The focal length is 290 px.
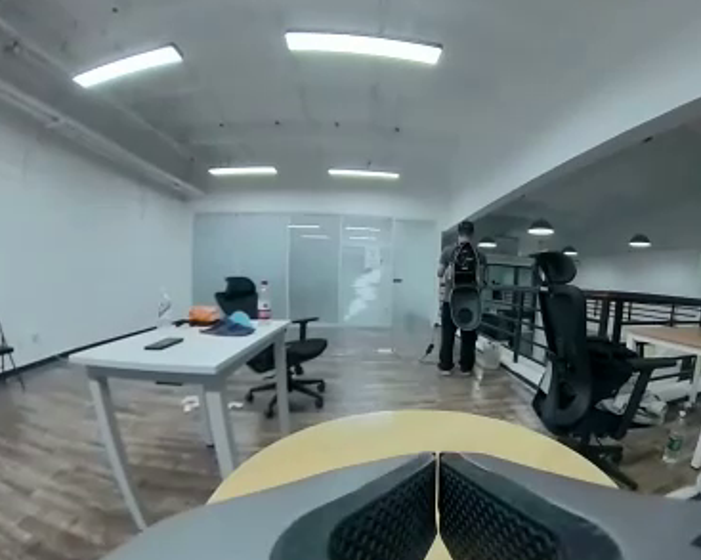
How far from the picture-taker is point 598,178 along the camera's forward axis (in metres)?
4.527

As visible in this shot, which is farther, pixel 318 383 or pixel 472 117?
pixel 472 117

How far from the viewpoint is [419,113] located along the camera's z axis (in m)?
4.365

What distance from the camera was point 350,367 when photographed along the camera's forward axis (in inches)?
132.18

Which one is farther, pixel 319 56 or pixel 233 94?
pixel 233 94

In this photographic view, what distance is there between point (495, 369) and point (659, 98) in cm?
310.5

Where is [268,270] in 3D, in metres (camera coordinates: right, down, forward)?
(-1.748, -0.212, 6.345)

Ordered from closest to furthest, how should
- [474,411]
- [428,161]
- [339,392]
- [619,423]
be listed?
[619,423] < [474,411] < [339,392] < [428,161]

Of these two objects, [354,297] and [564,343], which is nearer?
[564,343]

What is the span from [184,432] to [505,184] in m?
4.093

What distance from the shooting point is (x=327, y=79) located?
3.775m

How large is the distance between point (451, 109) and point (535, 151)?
81.65 inches

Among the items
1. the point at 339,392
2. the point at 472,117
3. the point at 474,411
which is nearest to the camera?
the point at 474,411

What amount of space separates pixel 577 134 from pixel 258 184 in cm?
601.1

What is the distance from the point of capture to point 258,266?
20.862 feet

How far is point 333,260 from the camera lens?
20.650 feet

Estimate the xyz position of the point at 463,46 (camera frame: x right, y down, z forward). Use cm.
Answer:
(109.5, -272.6, 270.4)

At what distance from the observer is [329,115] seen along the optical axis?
480.4cm

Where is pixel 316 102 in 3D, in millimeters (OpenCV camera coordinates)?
(-653, -2798, 4403)

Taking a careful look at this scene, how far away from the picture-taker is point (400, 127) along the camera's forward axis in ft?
16.153

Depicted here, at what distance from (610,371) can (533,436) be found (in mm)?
899

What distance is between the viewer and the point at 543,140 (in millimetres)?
2374

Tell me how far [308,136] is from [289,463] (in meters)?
5.974
